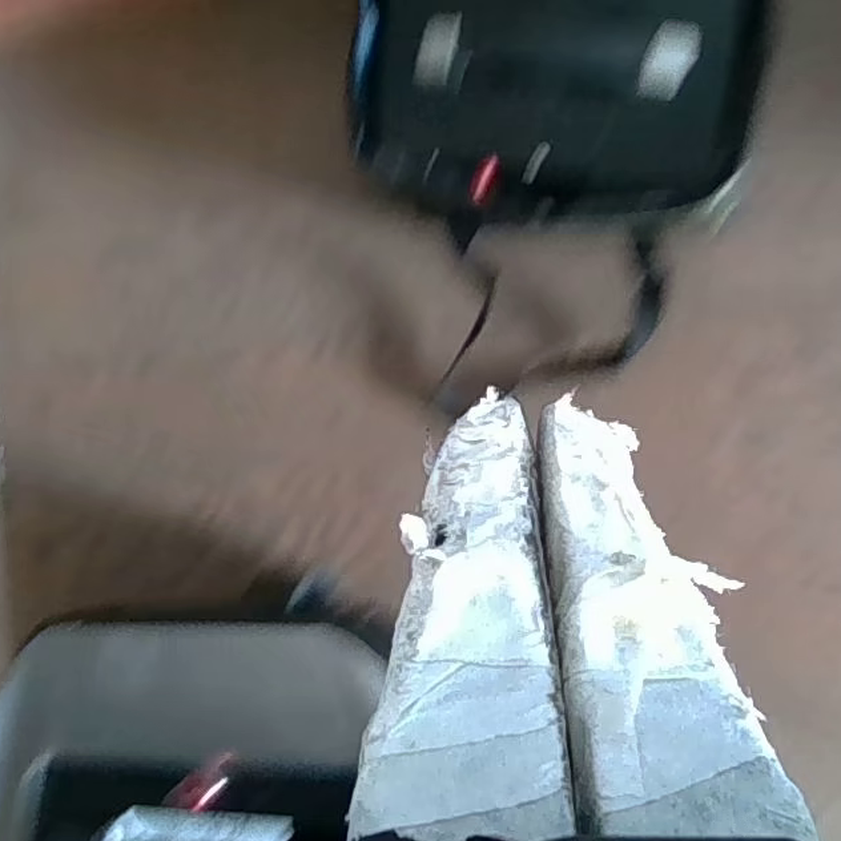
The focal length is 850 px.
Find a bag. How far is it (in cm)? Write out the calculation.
Location: (544, 111)
Endpoints: (387, 188), (739, 188)
Size in pixels = 739 - 387 = 352 px
Real size ≈ 25.5 cm
Distance from the camera = focal length * real size / size in pixels = 850 * 25.5 / 352 = 61.6 cm
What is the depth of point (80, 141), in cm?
87.7
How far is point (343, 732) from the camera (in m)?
0.572
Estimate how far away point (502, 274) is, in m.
0.780
